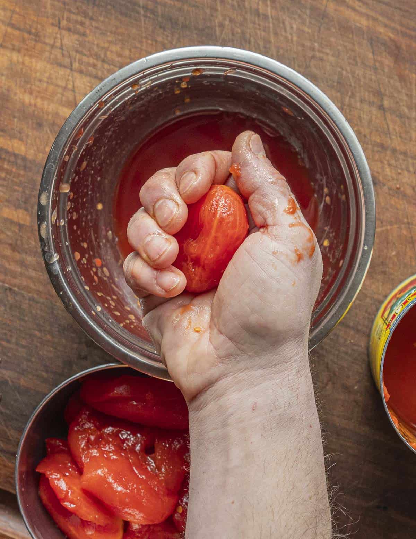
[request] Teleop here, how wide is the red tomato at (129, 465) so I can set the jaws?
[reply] 5.6 cm
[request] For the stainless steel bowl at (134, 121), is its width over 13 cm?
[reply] yes
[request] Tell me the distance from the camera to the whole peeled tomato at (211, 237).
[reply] 40.0 cm
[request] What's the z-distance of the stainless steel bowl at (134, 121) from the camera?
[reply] 47.2 cm
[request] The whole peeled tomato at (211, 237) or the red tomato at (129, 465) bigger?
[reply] the red tomato
